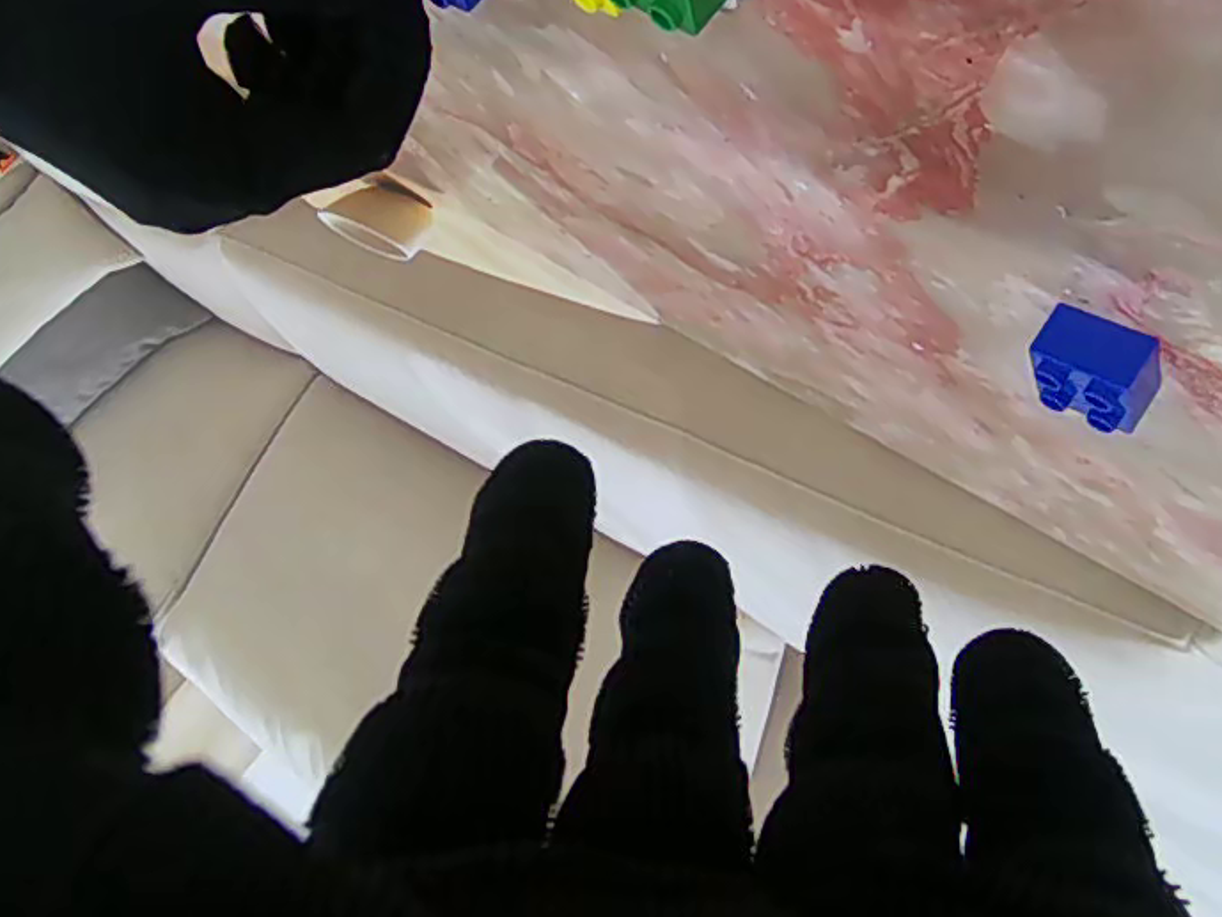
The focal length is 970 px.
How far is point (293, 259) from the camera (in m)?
0.776
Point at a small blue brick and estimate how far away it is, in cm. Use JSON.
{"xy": [1091, 353], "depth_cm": 29.0}
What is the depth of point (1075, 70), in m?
0.215
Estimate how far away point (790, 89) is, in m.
0.293
